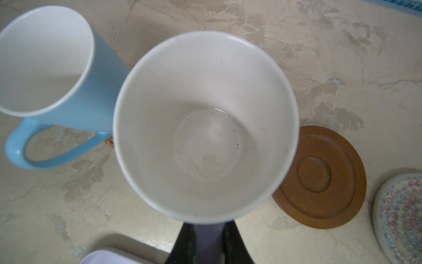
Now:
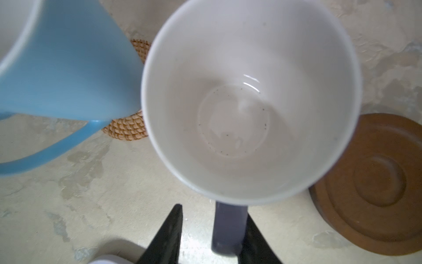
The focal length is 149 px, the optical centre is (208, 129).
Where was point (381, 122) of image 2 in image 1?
[312, 132]
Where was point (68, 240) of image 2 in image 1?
[67, 238]
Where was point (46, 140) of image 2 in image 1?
[53, 151]
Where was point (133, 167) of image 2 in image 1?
hidden
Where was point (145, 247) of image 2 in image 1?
[138, 240]
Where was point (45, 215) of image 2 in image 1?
[47, 217]
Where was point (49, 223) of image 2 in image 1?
[50, 224]
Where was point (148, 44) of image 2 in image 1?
hidden
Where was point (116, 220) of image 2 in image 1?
[112, 217]
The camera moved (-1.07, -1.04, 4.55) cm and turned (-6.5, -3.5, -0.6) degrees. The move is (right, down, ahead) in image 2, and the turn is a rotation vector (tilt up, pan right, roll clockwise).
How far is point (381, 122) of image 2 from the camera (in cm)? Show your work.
In image 1: (312, 132)
Lens distortion: small
With the camera's turn undone = (312, 132) rotated by (6.5, 3.5, 0.6) degrees = (327, 116)
Disparity in x = 327 - 381 = -54 px
Pixels from centre = 327 - 208 = 119 px
Depth = (focal length * move right - pixels from centre * move ahead) / disparity = (149 * (-1.07) - 119 * 4.55) / (-54) = (-159.43 - 541.45) / (-54) = -700.88 / (-54) = 13.0 cm
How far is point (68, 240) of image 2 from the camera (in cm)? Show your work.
In image 1: (67, 238)
Lens distortion: small, but non-square pixels can throw off triangulation
Depth ≈ 16.2 cm
